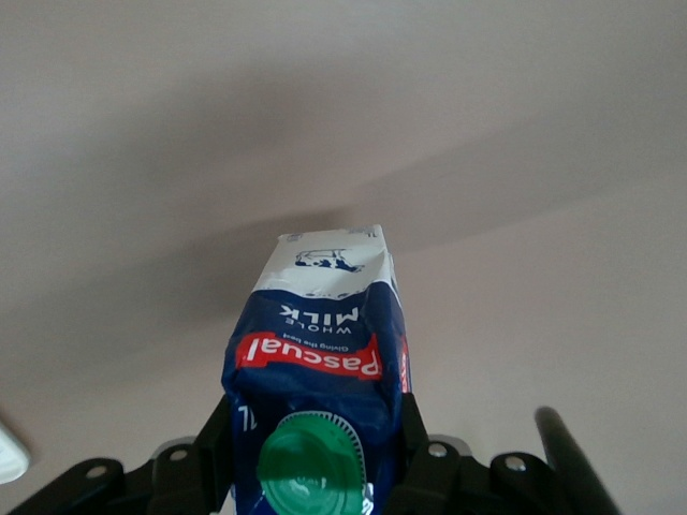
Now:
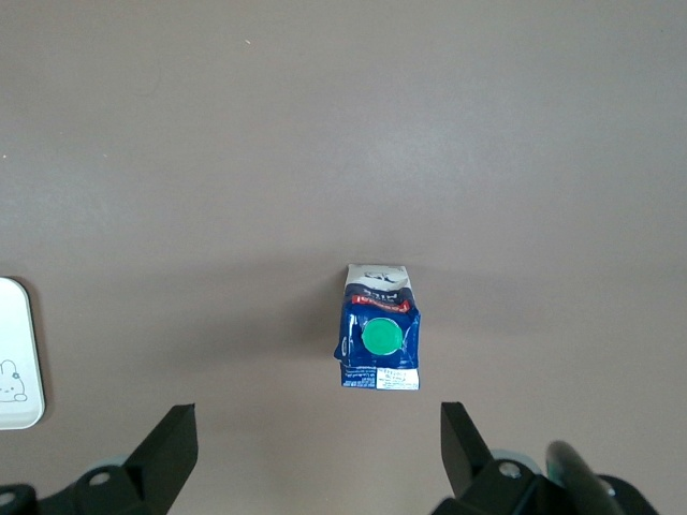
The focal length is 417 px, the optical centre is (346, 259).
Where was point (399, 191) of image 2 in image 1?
[401, 88]
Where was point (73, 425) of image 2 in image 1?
[70, 459]
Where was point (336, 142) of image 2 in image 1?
[282, 25]
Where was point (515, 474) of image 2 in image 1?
on the gripper
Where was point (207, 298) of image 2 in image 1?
[168, 299]
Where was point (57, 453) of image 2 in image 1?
hidden
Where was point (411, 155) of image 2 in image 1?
[411, 20]
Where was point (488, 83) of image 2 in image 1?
out of view
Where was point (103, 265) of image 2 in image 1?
[8, 291]
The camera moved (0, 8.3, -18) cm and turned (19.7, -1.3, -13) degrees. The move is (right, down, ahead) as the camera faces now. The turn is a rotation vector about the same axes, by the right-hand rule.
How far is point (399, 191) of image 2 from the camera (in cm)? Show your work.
Match in image 1: (401, 88)
Lens distortion: small
Without the rotation = (401, 88) rotated by (-19.7, 1.3, 13) degrees = (426, 255)
Parallax in y = 255 − 191 = 64 px
Pixels from centre = 255 − 259 = -4 px
Depth = (focal length × move down − pixels from centre × move ahead) ÷ parallax = (417 × 8.3 − (-4) × (-18)) ÷ 64 = (3461.1 − 72) ÷ 64 = 3389.1 ÷ 64 = 53.0 cm
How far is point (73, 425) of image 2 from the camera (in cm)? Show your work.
Match in image 1: (70, 459)
Lens distortion: small
Without the rotation = (70, 459) rotated by (-19.7, 1.3, 13) degrees = (-44, 580)
Parallax in y = 580 − 425 = 155 px
Pixels from centre = 580 − 259 = 321 px
Depth = (focal length × move down − pixels from centre × move ahead) ÷ parallax = (417 × 8.3 − 321 × (-18)) ÷ 155 = (3461.1 − (-5778)) ÷ 155 = 9239.1 ÷ 155 = 59.6 cm
